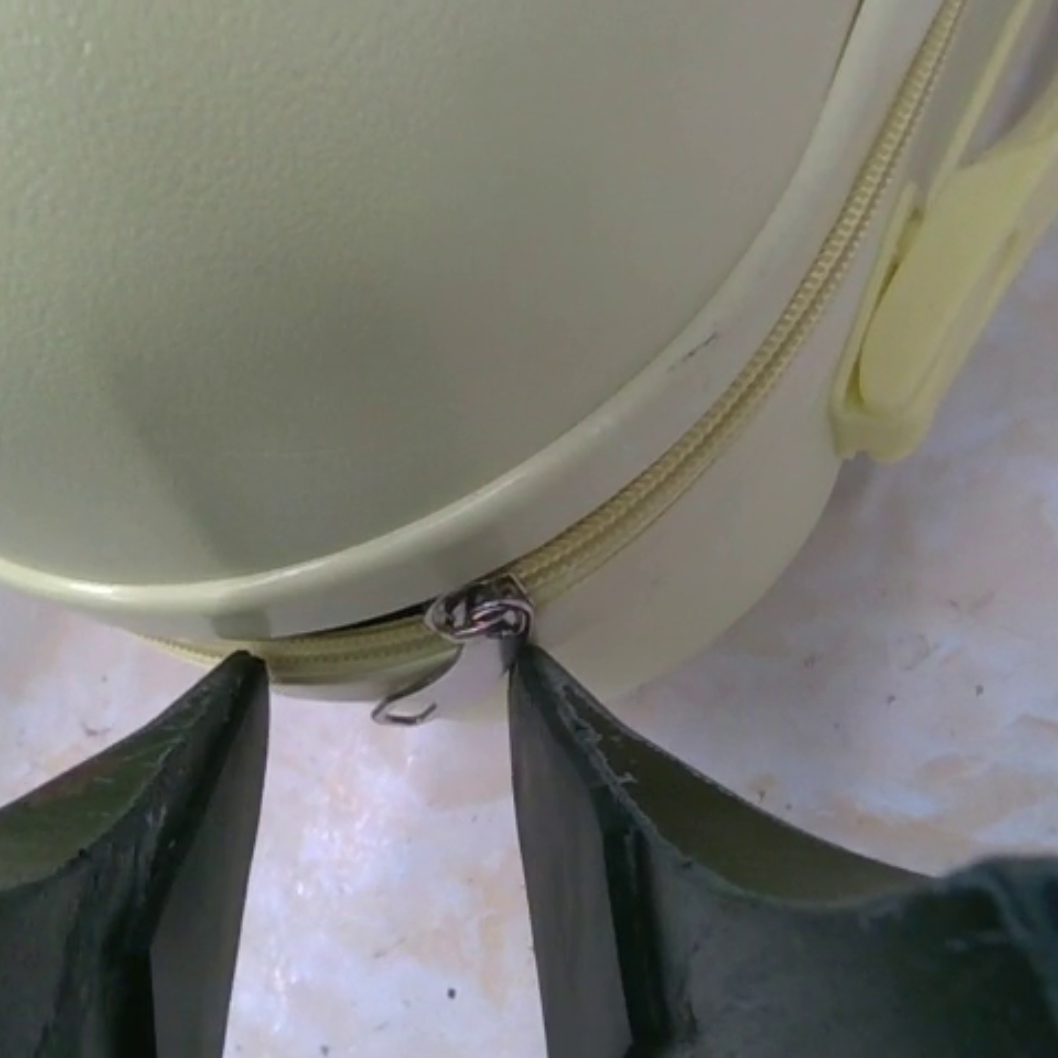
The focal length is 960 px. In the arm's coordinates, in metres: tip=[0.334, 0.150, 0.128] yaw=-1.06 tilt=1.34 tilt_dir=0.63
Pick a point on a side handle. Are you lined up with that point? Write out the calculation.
Side handle: at (955, 243)
Where the gripper would land, going straight down: (387, 666)
Offset right in the picture ≈ 0.092 m
Offset up in the picture ≈ 0.060 m
Picture right, in the arm's axes = (cos(yaw), sin(yaw)) = (cos(-1.06), sin(-1.06)) = (0.489, -0.872)
Picture up, in the arm's axes = (-sin(yaw), cos(yaw)) = (0.872, 0.489)
Move = offset right × picture right + offset up × picture up = 0.092 × (0.489, -0.872) + 0.060 × (0.872, 0.489) = (0.097, -0.051) m
Goal = tip + move = (0.334, 0.150) + (0.097, -0.051) = (0.431, 0.099) m
Distance to move = √(0.097² + (-0.051)²) = 0.110 m
Lined up (within 0.02 m)? 0.110 ≥ 0.02, so no
